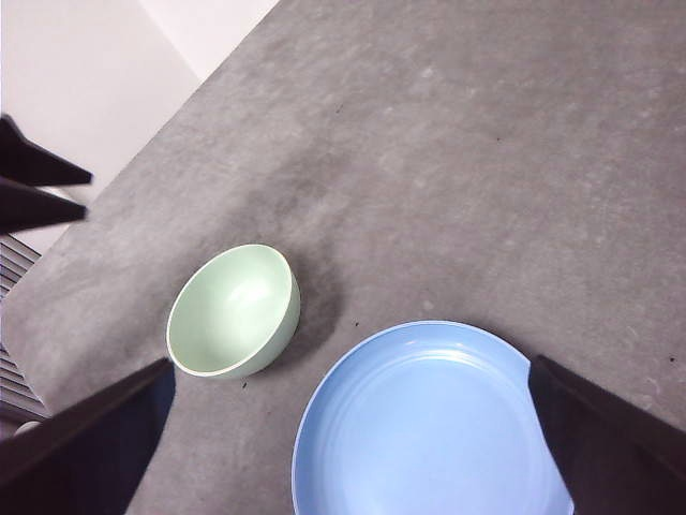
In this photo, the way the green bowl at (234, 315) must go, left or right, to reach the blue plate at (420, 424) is right.
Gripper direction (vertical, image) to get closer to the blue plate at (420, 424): down.
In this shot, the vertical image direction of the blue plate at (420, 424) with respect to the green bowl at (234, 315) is down.
